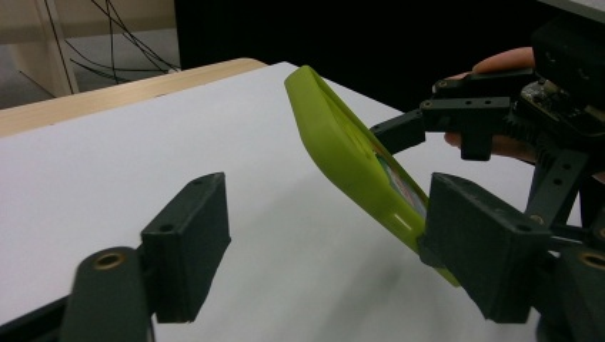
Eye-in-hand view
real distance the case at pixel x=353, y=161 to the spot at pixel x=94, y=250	21 centimetres
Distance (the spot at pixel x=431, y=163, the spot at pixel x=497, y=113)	23 centimetres
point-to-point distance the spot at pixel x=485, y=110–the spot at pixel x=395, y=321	15 centimetres
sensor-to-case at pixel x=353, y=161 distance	11 centimetres
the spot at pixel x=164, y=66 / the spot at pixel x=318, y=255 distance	199 centimetres
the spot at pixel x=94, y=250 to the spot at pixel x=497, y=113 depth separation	5 centimetres
